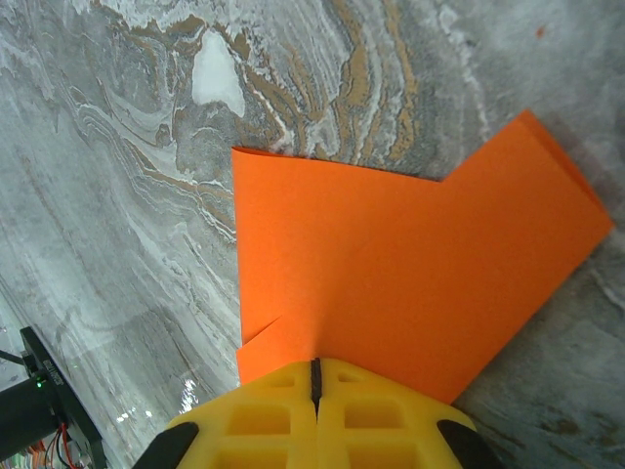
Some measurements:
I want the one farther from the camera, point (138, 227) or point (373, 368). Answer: Point (138, 227)
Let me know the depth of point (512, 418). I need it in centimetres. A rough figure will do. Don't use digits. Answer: Six centimetres
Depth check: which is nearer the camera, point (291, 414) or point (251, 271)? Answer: Point (291, 414)
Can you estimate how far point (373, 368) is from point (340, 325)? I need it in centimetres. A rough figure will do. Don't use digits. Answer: One centimetre
